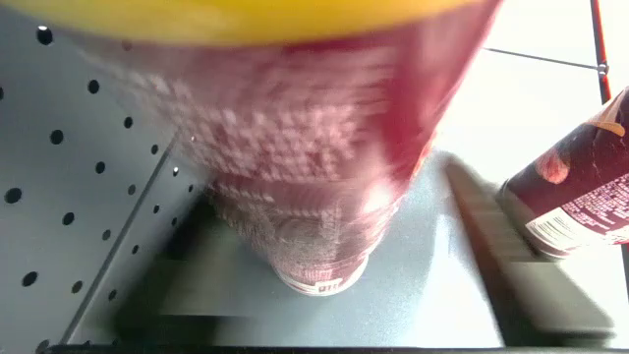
From where the picture was taken, the spot at 584,200 is about 159 millimetres away.
The distance from the spot at 65,229 to the spot at 603,75 is 391 millimetres.
The distance of the spot at 584,200 from the spot at 590,186 is about 9 millimetres.
The spot at 65,229 lies at roughly 127 millimetres from the camera.
The z-distance from the camera to the spot at 124,199 is 154 millimetres.
Out of the spot at 603,75 and the spot at 77,184, the one further from the camera is the spot at 603,75.
Measured from the camera, the spot at 590,186 is 154 millimetres away.
